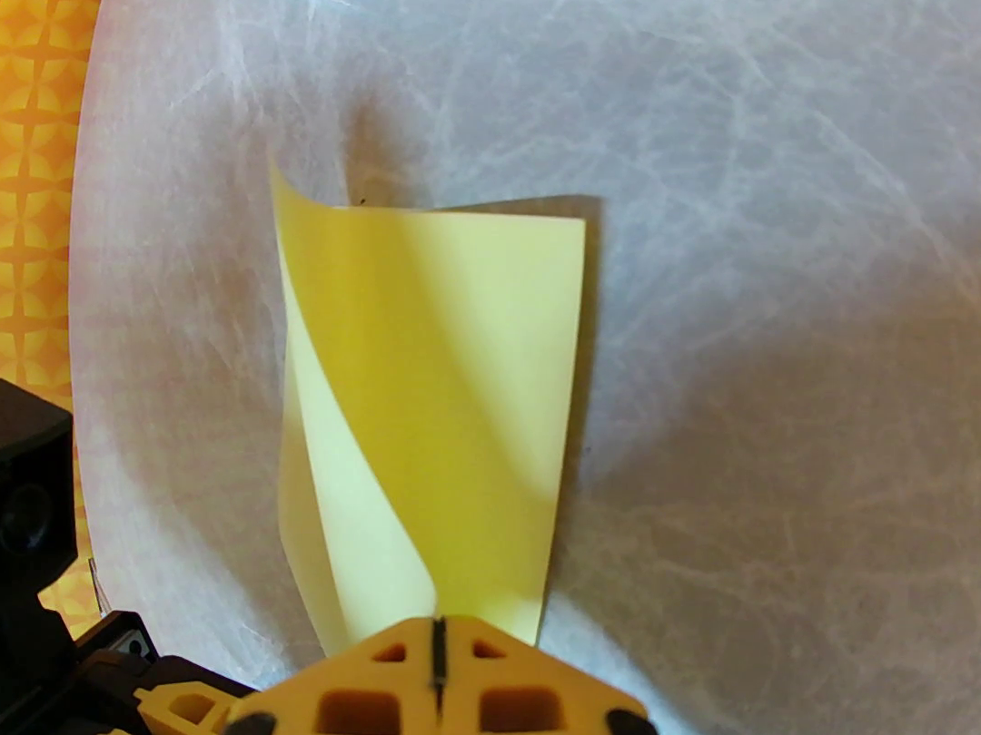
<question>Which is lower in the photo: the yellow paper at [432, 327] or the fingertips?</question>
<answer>the fingertips</answer>
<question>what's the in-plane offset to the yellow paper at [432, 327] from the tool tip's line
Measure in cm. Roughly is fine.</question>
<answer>left by 0 / up by 3</answer>
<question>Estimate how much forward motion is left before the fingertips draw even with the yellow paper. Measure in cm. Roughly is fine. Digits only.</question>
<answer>5</answer>
